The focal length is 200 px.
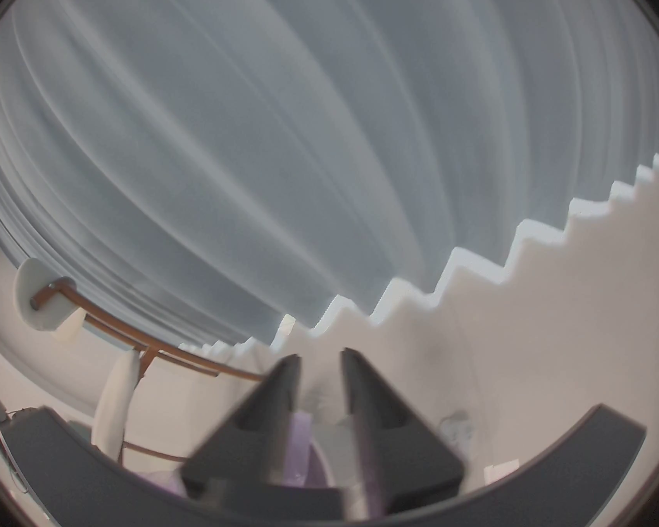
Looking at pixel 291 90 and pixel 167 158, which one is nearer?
pixel 291 90

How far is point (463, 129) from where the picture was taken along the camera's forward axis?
216 millimetres

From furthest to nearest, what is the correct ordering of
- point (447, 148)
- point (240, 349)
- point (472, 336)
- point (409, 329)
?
point (240, 349)
point (409, 329)
point (472, 336)
point (447, 148)

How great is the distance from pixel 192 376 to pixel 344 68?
1.289m

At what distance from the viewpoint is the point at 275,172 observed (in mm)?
273

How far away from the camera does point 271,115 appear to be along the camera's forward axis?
0.775 feet

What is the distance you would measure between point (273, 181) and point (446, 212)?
31.1cm

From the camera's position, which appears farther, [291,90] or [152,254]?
[152,254]

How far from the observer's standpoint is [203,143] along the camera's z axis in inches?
8.09

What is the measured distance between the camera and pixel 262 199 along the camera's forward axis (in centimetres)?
27.6

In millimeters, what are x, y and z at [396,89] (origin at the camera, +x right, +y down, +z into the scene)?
(87, -218, 194)

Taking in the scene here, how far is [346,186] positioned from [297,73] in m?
0.182

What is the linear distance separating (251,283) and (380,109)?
43.2cm

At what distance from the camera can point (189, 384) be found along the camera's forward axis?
816 millimetres

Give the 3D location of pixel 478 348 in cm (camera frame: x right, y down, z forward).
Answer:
(31.5, 18.2, 35.0)

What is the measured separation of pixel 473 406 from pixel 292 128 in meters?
0.586

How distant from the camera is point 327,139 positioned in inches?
9.62

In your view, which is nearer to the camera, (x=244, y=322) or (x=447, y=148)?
(x=447, y=148)

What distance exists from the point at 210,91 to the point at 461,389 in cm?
66.2

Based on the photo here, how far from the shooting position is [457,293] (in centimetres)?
44.3

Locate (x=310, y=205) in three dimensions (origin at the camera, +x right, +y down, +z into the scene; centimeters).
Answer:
(-3.2, -9.5, 32.0)

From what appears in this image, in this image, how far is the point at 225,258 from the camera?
1.334 ft

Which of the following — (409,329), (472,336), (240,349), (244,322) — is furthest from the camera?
(240,349)
